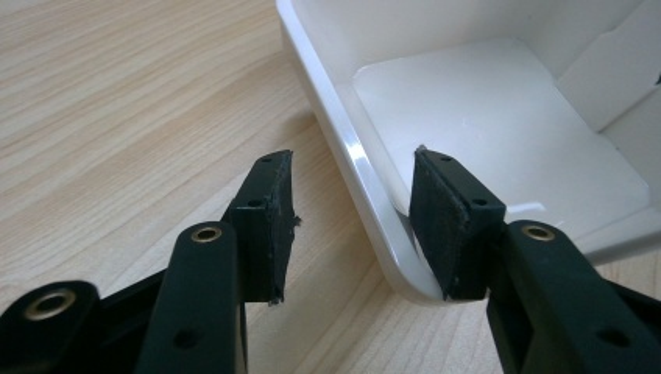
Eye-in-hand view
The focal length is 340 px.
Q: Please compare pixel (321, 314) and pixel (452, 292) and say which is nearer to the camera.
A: pixel (452, 292)
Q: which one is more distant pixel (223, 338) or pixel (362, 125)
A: pixel (362, 125)
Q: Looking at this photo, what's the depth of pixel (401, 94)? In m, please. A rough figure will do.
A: about 0.19 meters
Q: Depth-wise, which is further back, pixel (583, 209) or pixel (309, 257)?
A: pixel (583, 209)
